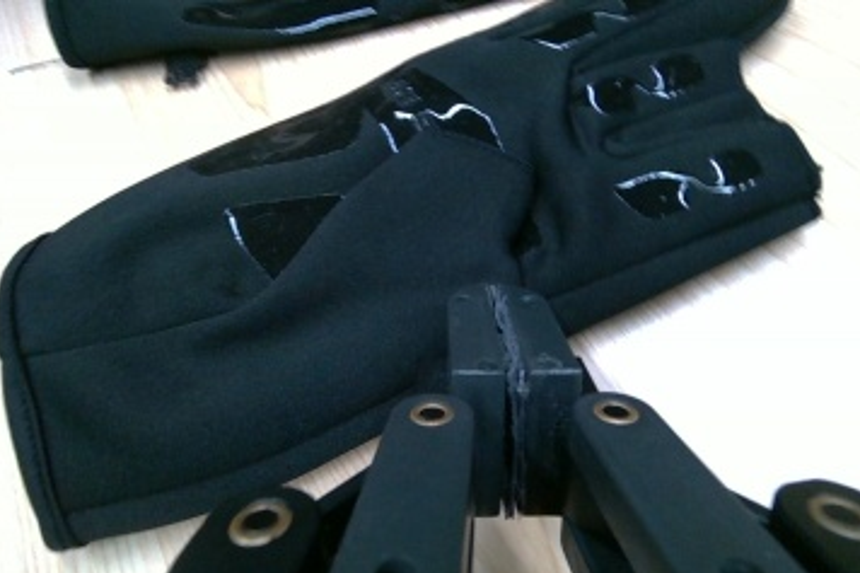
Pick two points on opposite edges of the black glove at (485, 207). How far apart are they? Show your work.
Physical size: about 19.4 cm
Endpoints: (9, 422), (745, 91)
Apparent size = sqrt((745 - 9)^2 + (422 - 91)^2) = 807 px
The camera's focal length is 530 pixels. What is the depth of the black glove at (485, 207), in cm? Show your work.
Distance = focal length * physical size / apparent size = 530 * 19.4 / 807 = 12.7 cm
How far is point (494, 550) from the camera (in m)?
0.097
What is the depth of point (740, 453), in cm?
10.6
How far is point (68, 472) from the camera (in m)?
0.097
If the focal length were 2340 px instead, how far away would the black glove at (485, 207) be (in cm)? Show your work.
Distance = focal length * physical size / apparent size = 2340 * 19.4 / 807 = 56.3 cm
